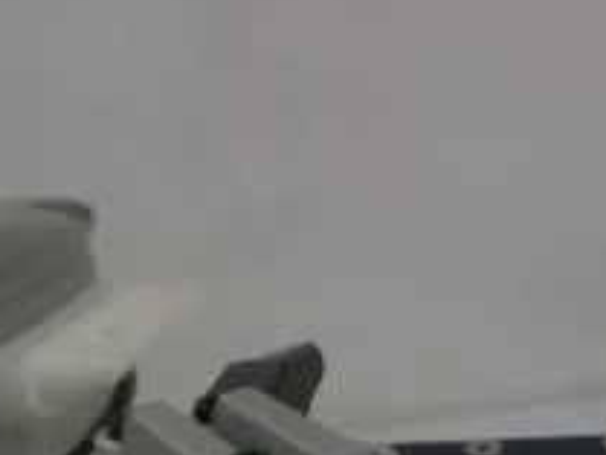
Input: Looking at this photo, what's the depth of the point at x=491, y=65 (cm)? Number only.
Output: 61.8
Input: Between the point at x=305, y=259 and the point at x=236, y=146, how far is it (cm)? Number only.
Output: 9.2
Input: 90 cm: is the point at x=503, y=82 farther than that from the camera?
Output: no
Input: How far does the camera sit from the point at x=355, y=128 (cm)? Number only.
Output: 64.7
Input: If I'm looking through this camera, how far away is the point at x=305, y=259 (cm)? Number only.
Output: 67.9
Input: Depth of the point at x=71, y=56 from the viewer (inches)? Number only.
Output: 26.4
